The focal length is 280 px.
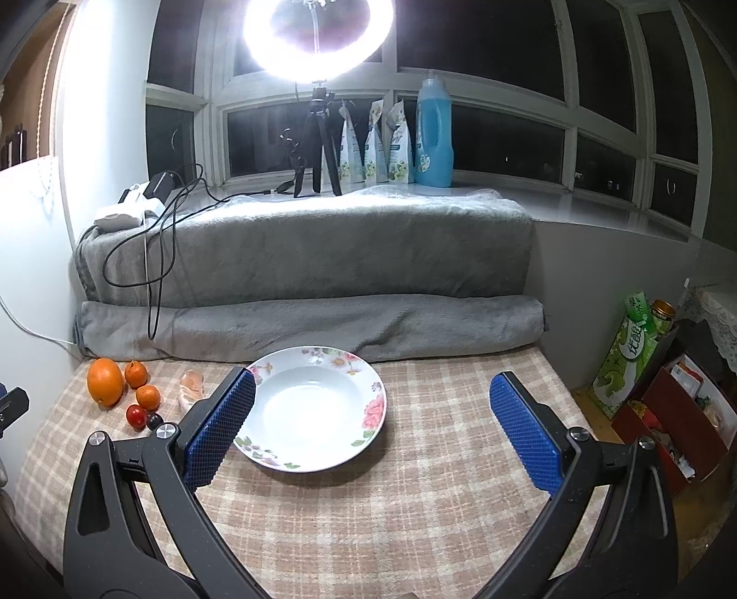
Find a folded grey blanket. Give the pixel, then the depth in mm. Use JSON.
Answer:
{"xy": [300, 277], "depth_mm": 380}

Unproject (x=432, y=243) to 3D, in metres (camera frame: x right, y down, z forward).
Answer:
(0.083, -0.063, 0.368)

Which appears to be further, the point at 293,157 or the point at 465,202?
the point at 293,157

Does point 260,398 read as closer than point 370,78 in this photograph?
Yes

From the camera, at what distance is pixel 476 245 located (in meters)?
0.37

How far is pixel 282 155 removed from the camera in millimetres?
1006

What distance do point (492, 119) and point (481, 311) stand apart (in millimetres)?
1007

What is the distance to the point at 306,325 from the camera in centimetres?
37.5

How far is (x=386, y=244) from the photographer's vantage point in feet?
1.20

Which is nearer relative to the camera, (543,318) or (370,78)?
(543,318)

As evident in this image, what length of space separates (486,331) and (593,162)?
1371mm

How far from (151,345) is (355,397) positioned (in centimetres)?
34.2

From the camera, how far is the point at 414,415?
0.30 metres

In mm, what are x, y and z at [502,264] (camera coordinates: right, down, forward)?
(194, -39, 383)

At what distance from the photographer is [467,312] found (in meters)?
0.38

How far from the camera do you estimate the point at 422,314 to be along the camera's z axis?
1.230ft

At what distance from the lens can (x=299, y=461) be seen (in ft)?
0.72

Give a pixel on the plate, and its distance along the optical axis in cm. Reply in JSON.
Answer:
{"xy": [369, 392], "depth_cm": 29.9}

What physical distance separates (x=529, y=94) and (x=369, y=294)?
1.21m

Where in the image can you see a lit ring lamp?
[317,37]
